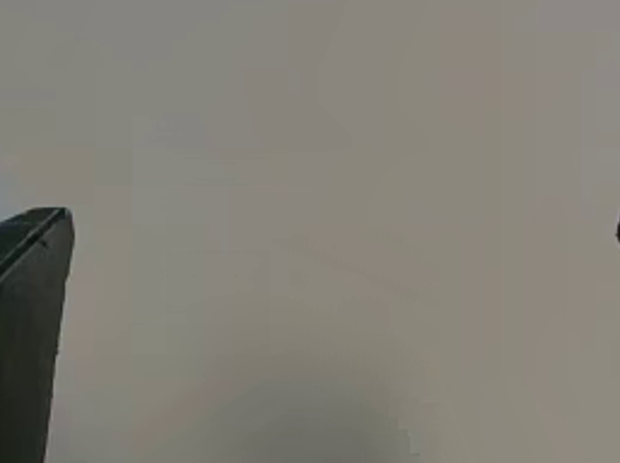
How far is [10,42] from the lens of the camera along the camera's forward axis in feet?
1.047

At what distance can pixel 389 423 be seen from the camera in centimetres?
21.9

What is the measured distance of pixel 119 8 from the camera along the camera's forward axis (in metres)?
0.333

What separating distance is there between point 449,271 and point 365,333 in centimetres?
3.0

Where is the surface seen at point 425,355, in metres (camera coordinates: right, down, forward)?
(0.028, 0.030, 0.232)

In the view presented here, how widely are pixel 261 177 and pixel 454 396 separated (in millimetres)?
88

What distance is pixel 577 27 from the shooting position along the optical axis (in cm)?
32.3

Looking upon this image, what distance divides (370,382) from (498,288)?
0.146 feet

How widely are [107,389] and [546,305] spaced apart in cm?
11.1

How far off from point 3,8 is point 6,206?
11.1cm

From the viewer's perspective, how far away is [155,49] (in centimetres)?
31.6

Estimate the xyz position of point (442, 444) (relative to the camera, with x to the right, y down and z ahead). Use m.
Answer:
(0.029, 0.047, 0.216)

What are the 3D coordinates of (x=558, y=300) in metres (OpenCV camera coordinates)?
(0.062, 0.017, 0.243)

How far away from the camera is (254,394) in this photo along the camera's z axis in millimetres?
224

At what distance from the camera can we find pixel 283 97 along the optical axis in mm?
298

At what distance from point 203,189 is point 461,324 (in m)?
0.083

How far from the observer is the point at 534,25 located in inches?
12.78

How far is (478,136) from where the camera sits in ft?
0.936
